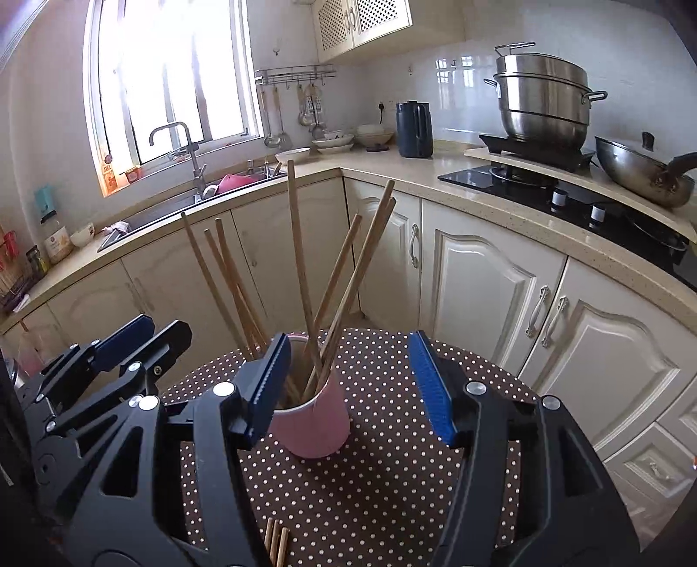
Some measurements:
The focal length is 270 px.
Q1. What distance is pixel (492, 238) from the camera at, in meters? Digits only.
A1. 0.538

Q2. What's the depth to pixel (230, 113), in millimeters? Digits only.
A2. 1202

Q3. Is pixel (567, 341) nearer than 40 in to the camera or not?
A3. yes

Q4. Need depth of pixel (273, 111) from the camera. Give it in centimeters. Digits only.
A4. 124.0

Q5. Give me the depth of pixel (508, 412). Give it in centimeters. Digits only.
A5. 6.6

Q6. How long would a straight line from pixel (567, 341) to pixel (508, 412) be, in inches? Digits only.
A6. 22.0

